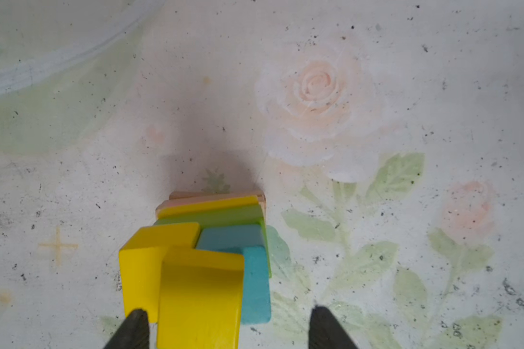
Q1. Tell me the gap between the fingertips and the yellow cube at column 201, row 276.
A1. about 25 mm

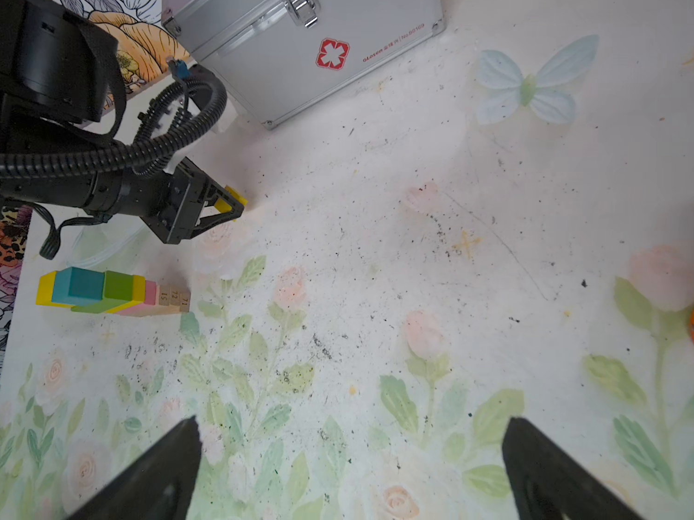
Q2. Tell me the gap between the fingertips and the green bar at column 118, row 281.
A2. about 370 mm

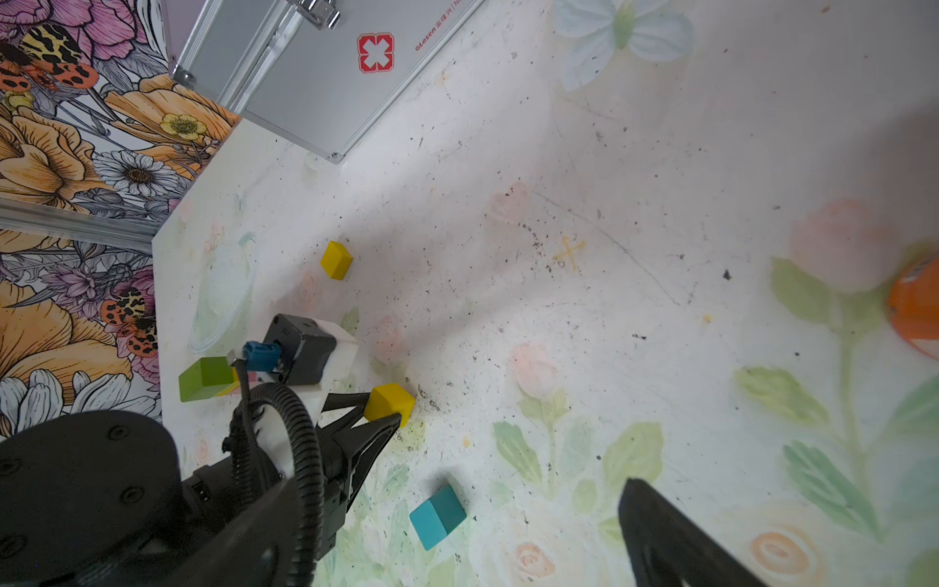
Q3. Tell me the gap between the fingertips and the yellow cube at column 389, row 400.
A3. about 213 mm

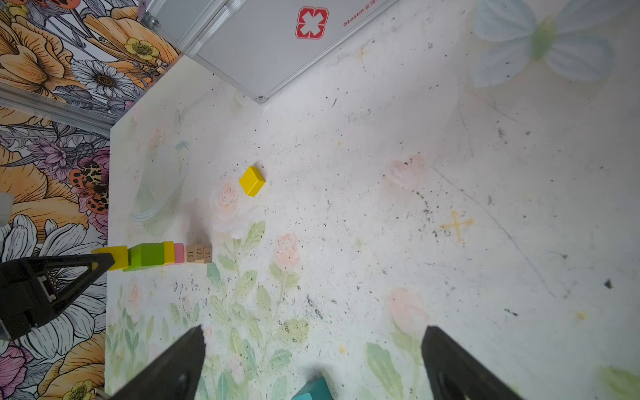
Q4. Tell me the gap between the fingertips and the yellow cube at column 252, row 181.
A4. about 265 mm

